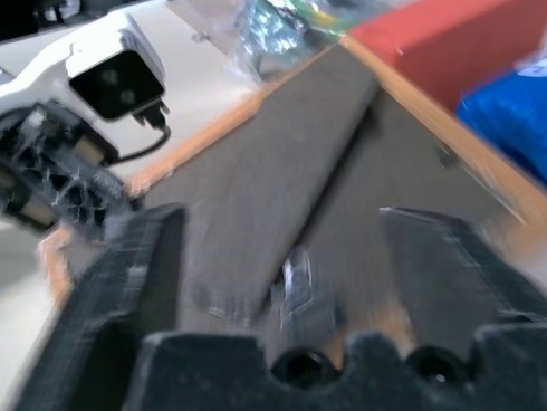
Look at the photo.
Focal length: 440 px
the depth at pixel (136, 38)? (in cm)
About 21.3 centimeters from the camera.

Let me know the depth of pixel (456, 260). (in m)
It's 0.080 meters away.

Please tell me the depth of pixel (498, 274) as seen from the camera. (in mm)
Pixel (498, 274) sits about 73 millimeters away.

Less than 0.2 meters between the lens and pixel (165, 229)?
yep

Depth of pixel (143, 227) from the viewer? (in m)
I'd say 0.088 meters.

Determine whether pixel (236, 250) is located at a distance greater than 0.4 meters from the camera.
nope

